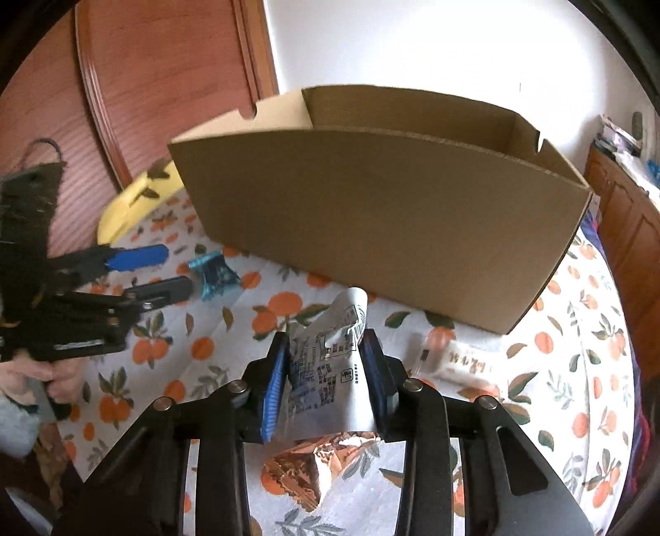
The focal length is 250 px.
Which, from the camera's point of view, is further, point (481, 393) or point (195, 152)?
point (195, 152)

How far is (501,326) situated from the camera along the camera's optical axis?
14.3 centimetres

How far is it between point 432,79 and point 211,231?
183.6 centimetres

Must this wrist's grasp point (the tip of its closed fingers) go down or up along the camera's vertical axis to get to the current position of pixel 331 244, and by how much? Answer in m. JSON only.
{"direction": "up", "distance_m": 0.056}

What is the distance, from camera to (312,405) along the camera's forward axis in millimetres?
80

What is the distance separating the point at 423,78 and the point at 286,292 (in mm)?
1862

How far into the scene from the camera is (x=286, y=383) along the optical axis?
0.10m

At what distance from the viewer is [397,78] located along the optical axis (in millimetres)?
1352

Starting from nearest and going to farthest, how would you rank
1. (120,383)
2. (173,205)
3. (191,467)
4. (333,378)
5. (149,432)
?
(149,432), (333,378), (191,467), (120,383), (173,205)

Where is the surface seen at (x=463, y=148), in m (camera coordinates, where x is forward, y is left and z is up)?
(0.085, -0.058, 0.051)

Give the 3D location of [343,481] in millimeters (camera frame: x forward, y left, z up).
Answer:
(104, -11, -115)

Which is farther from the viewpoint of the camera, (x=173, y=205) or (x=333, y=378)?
(x=173, y=205)

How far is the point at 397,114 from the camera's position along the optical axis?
27.4 centimetres

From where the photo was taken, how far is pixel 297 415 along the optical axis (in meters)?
0.08

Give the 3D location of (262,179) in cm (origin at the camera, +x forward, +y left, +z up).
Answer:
(15.6, 4.0, 6.0)

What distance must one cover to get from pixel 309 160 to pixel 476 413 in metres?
0.14

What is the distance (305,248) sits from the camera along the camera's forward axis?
19.0 centimetres

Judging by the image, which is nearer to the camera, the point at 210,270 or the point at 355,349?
the point at 355,349

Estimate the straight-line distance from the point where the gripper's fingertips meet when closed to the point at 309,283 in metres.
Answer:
0.08

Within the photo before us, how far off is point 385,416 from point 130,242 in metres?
0.39

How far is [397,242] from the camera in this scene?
0.14m

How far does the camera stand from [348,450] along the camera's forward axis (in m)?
0.11

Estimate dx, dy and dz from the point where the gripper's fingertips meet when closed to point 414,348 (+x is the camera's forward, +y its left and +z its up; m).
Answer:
(0.028, -0.060, -0.014)

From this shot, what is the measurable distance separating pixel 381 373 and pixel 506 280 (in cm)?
9.7

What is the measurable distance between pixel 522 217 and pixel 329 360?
0.11 m

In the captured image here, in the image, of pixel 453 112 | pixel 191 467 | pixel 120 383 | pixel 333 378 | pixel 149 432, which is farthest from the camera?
pixel 453 112

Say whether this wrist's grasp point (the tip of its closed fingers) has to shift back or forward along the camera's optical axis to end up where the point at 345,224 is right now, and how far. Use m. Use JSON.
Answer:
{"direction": "forward", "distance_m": 0.023}
